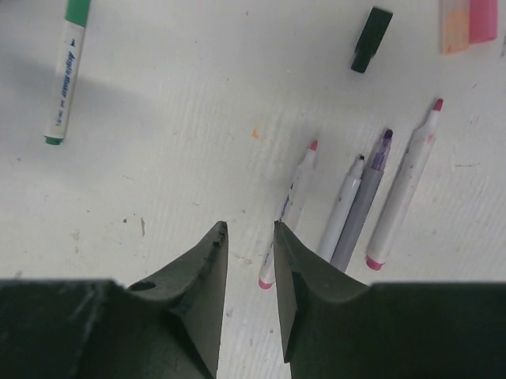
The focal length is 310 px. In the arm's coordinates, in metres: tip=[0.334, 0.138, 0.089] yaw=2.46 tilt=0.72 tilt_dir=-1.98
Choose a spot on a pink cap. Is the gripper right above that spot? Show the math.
Pink cap: at (484, 17)
Where the gripper would land: (275, 198)
Error right in the picture ≈ 0.111 m
Error up in the picture ≈ 0.106 m
Picture right, in the arm's axes = (cos(yaw), sin(yaw)) = (cos(2.46), sin(2.46)) = (-0.777, 0.630)
Picture up, in the arm's axes = (-sin(yaw), cos(yaw)) = (-0.630, -0.777)
Move = error right × picture right + error up × picture up = 0.111 × (-0.777, 0.630) + 0.106 × (-0.630, -0.777) = (-0.153, -0.012) m
New position = tip + move = (0.334, 0.138) + (-0.153, -0.012) = (0.181, 0.126) m
Length of the move = √((-0.153)² + (-0.012)²) = 0.153 m
Lined up (within 0.02 m)? 0.153 ≥ 0.02, so no
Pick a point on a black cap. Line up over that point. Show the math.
Black cap: at (378, 20)
Where the gripper would land: (275, 198)
Error right in the picture ≈ 0.058 m
Error up in the picture ≈ 0.108 m
Picture right, in the arm's axes = (cos(yaw), sin(yaw)) = (cos(2.46), sin(2.46)) = (-0.777, 0.630)
Picture up, in the arm's axes = (-sin(yaw), cos(yaw)) = (-0.630, -0.777)
Move = error right × picture right + error up × picture up = 0.058 × (-0.777, 0.630) + 0.108 × (-0.630, -0.777) = (-0.113, -0.047) m
New position = tip + move = (0.334, 0.138) + (-0.113, -0.047) = (0.221, 0.091) m
Length of the move = √((-0.113)² + (-0.047)²) = 0.122 m
Lined up before the move (within 0.02 m)? 0.122 ≥ 0.02, so no
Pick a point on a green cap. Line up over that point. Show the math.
Green cap: at (77, 12)
Where the gripper would land: (275, 198)
Error right in the picture ≈ -0.143 m
Error up in the picture ≈ 0.129 m
Picture right, in the arm's axes = (cos(yaw), sin(yaw)) = (cos(2.46), sin(2.46)) = (-0.777, 0.630)
Picture up, in the arm's axes = (-sin(yaw), cos(yaw)) = (-0.630, -0.777)
Move = error right × picture right + error up × picture up = -0.143 × (-0.777, 0.630) + 0.129 × (-0.630, -0.777) = (0.030, -0.190) m
New position = tip + move = (0.334, 0.138) + (0.030, -0.190) = (0.364, -0.052) m
Length of the move = √(0.030² + (-0.190)²) = 0.192 m
Lined up before the move (within 0.02 m)? 0.192 ≥ 0.02, so no
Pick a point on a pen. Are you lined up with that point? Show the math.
Pen: at (421, 145)
Where the gripper would land: (275, 198)
Error right in the picture ≈ 0.088 m
Error up in the picture ≈ 0.039 m
Picture right, in the arm's axes = (cos(yaw), sin(yaw)) = (cos(2.46), sin(2.46)) = (-0.777, 0.630)
Picture up, in the arm's axes = (-sin(yaw), cos(yaw)) = (-0.630, -0.777)
Move = error right × picture right + error up × picture up = 0.088 × (-0.777, 0.630) + 0.039 × (-0.630, -0.777) = (-0.093, 0.025) m
New position = tip + move = (0.334, 0.138) + (-0.093, 0.025) = (0.241, 0.163) m
Length of the move = √((-0.093)² + 0.025²) = 0.096 m
Lined up (within 0.02 m)? 0.096 ≥ 0.02, so no
